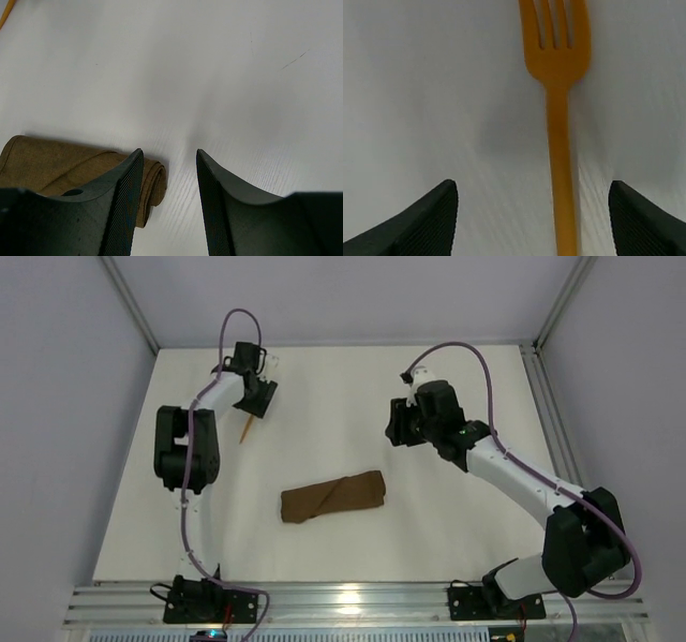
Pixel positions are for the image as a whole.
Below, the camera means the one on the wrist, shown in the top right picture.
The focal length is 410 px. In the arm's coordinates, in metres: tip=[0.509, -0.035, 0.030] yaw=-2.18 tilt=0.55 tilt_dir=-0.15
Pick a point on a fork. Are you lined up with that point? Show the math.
Fork: at (562, 180)
Going straight down, the gripper lands at: (541, 176)
Offset right in the picture ≈ 0.009 m
Offset up in the picture ≈ 0.000 m
Picture right, in the arm's axes = (cos(yaw), sin(yaw)) = (cos(-2.18), sin(-2.18)) = (-0.572, -0.820)
Picture up, in the arm's axes = (-sin(yaw), cos(yaw)) = (0.820, -0.572)
Move = offset right × picture right + offset up × picture up = 0.009 × (-0.572, -0.820) + 0.000 × (0.820, -0.572) = (-0.005, -0.007) m
Goal = tip + move = (0.509, -0.035) + (-0.005, -0.007) = (0.504, -0.042) m
Distance to move = √((-0.005)² + (-0.007)²) = 0.009 m
Lined up (within 0.02 m)? 0.009 < 0.02, so yes
